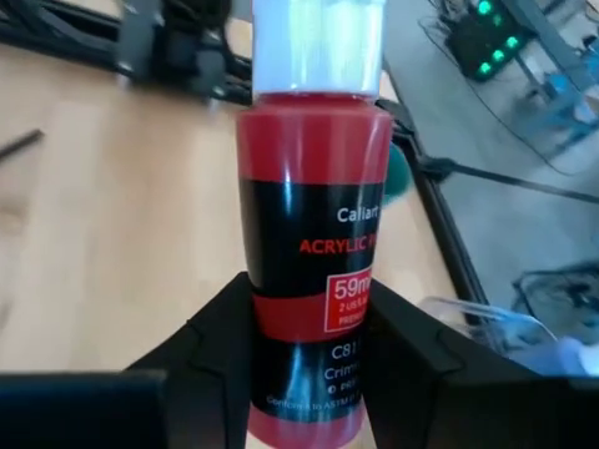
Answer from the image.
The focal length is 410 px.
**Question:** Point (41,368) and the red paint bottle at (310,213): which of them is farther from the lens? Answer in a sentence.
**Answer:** From the camera's viewpoint, the farther of point (41,368) and the red paint bottle at (310,213) is point (41,368).

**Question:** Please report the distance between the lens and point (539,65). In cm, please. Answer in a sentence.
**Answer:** The estimated depth of point (539,65) from the camera is 342.4 centimetres.

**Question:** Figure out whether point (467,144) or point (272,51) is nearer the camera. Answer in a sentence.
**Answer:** Between point (272,51) and point (467,144), the one that comes first in depth is point (272,51).

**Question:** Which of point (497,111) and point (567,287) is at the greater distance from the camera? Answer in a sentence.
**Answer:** Comparing point (567,287) and point (497,111), the more distant object is point (497,111).

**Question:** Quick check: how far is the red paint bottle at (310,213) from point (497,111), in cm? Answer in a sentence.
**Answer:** The real-world distance between the red paint bottle at (310,213) and point (497,111) is approximately 355.0 centimetres.

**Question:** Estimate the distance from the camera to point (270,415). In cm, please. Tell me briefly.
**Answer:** The photo places point (270,415) at a depth of 8.6 centimetres.

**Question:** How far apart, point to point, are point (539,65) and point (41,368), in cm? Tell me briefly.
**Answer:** Between point (539,65) and point (41,368), the distance is 405.3 centimetres.

